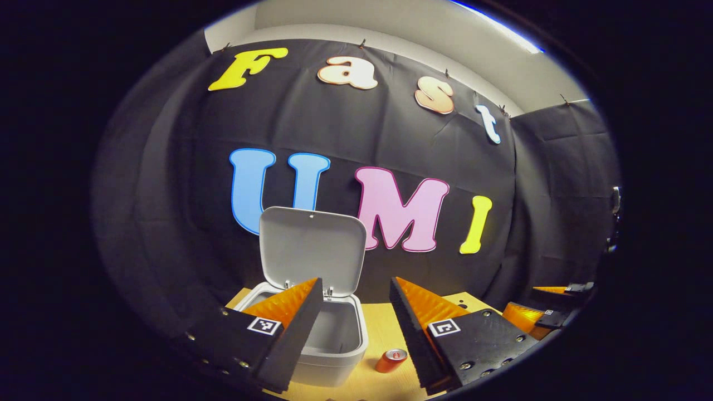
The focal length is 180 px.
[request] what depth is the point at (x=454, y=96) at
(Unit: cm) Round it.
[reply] Its depth is about 60 centimetres.
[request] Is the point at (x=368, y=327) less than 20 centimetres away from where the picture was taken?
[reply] no
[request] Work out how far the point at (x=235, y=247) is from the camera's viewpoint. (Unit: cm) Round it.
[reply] Maybe 52 centimetres.
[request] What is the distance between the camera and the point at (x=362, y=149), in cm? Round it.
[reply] Its depth is about 56 centimetres.
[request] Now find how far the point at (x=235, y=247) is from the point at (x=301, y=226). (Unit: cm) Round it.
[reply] Roughly 43 centimetres in a straight line.
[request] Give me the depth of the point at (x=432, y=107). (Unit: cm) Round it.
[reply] The camera is 58 centimetres from the point at (x=432, y=107).
